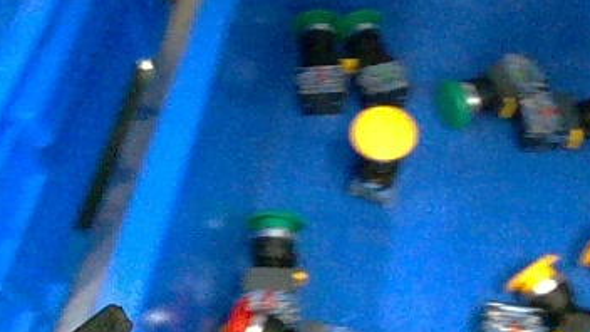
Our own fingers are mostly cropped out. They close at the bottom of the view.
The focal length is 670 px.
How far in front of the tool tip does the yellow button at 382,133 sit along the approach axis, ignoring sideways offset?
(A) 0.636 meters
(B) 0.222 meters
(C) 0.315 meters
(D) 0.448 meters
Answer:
(C)
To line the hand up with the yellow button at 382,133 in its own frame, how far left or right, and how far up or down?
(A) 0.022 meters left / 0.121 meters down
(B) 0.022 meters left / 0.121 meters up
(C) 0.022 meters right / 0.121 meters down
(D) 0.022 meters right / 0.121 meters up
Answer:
(C)
